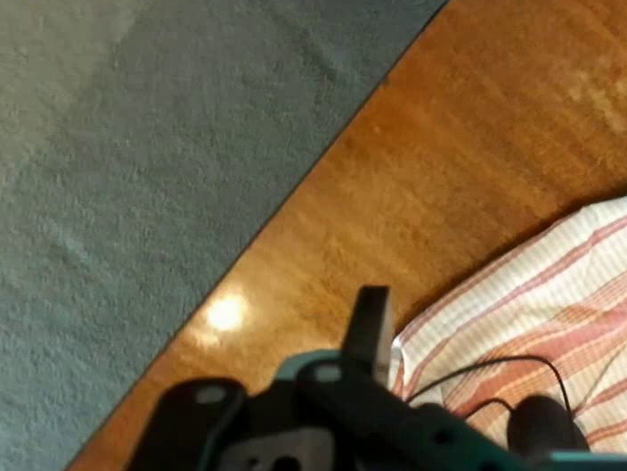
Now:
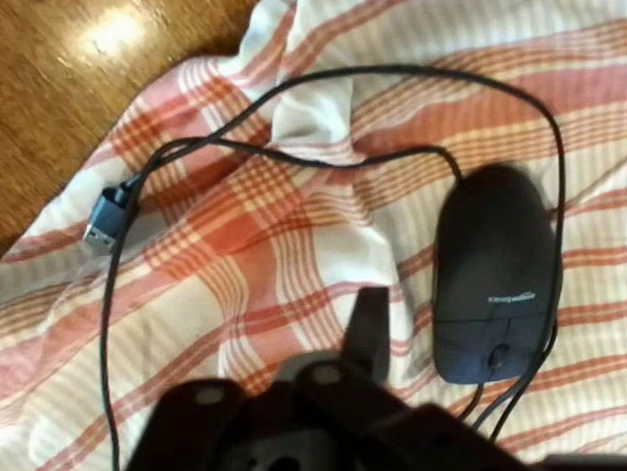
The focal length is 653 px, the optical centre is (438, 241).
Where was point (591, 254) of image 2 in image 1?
[606, 430]
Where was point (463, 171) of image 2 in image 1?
[512, 405]
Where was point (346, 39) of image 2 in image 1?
[430, 367]
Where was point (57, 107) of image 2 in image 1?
hidden
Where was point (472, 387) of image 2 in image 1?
out of view
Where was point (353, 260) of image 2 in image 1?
out of view
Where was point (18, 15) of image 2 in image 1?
hidden
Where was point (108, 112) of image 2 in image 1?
hidden
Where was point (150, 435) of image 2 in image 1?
on the gripper
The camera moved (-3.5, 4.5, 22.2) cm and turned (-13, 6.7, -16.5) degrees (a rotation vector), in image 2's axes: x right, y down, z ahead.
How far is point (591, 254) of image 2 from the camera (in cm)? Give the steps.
Match in image 1: (606, 430)
Lens distortion: small
Without the rotation = (606, 430) rotated by (13, -6.7, 16.5) degrees = (486, 303)
Parallax in x = 486 - 591 = -105 px
Pixels from centre = 486 - 438 = 48 px
Depth = (focal length * move right - pixels from centre * move ahead) / parallax = (653 * (-3.5) - 48 * 22.2) / (-105) = (-2285.5 - 1065.6) / (-105) = -3351.1 / (-105) = 31.9 cm
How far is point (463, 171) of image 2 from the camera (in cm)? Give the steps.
Match in image 1: (512, 405)
Lens distortion: small
Without the rotation = (512, 405) rotated by (13, -6.7, 16.5) degrees = (408, 258)
Parallax in y = 258 - 171 = 87 px
Pixels from centre = 258 - 241 = 17 px
Depth = (focal length * move down - pixels from centre * move ahead) / parallax = (653 * 4.5 - 17 * 22.2) / 87 = (2938.5 - 377.4) / 87 = 2561.1 / 87 = 29.4 cm
